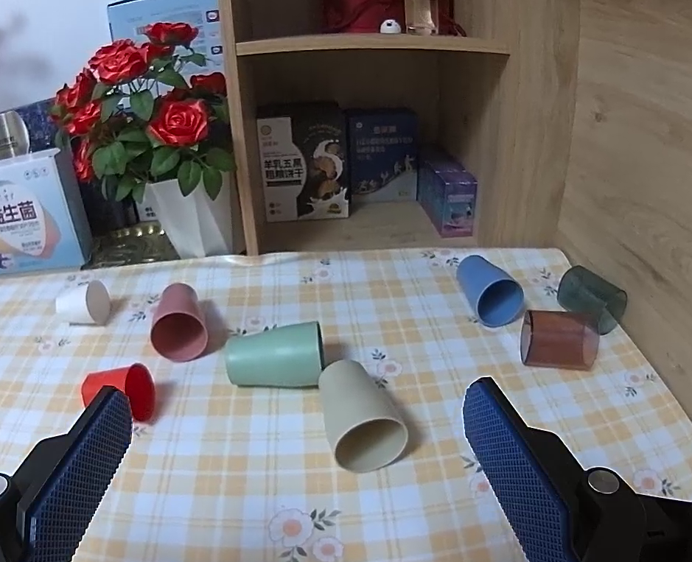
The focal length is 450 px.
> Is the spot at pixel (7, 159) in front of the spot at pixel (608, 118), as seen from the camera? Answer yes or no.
No
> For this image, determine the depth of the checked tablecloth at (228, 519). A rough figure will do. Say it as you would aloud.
Thirty-six centimetres
